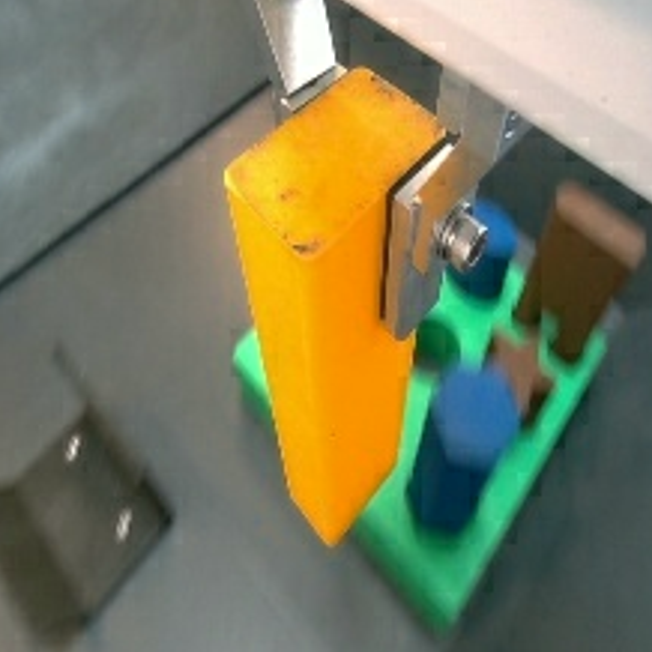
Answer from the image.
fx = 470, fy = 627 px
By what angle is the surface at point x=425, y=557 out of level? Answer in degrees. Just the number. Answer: 2
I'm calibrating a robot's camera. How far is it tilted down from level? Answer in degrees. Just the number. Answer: 53
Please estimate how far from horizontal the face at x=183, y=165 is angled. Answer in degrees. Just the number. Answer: 0
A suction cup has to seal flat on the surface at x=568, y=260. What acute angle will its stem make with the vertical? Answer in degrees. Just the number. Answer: 89
